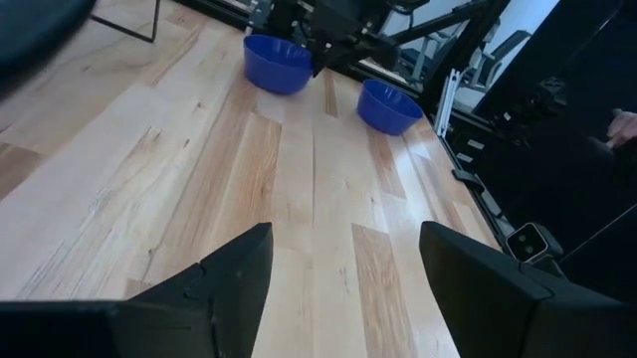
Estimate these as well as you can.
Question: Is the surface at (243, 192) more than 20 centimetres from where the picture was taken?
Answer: Yes.

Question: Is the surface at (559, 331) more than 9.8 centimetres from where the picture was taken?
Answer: No.

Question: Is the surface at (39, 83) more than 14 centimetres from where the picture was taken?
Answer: Yes.

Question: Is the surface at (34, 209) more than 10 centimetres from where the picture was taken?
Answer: Yes.

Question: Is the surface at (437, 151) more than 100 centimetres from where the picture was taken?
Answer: No.

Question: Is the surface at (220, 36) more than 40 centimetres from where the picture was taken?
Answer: Yes.

